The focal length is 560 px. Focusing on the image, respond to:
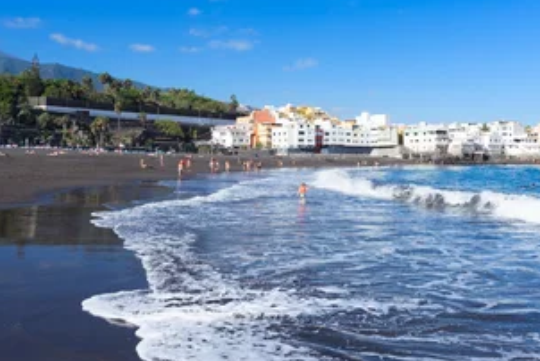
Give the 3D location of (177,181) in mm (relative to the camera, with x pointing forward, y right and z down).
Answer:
(35958, -5793, 19)

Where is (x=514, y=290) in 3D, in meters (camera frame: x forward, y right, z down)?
(8.02, 3.57, 1.60)

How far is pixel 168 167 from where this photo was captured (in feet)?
176

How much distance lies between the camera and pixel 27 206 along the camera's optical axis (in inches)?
679

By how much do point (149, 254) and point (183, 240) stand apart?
1.93 m

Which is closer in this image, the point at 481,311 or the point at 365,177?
the point at 481,311

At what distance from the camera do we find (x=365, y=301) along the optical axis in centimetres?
722

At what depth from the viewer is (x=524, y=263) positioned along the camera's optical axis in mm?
10186

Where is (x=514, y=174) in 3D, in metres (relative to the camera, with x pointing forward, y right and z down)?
(59.88, 27.05, -0.68)

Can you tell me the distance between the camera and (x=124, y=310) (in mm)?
6523

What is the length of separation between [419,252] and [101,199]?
13749 mm

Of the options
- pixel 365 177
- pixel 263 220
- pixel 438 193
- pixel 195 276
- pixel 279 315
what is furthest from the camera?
pixel 365 177

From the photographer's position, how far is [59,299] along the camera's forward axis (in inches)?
271

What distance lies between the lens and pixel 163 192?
26.5m

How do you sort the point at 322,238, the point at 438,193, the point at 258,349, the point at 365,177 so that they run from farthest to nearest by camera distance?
the point at 365,177 → the point at 438,193 → the point at 322,238 → the point at 258,349

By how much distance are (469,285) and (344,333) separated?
3293mm

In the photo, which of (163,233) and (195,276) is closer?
(195,276)

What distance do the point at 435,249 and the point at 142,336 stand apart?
767 centimetres

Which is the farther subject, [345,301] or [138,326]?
[345,301]

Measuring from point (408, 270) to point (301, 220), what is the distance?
7.08m

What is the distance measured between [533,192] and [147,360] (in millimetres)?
30143

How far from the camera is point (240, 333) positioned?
5.88 meters

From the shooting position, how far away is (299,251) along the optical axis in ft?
36.1
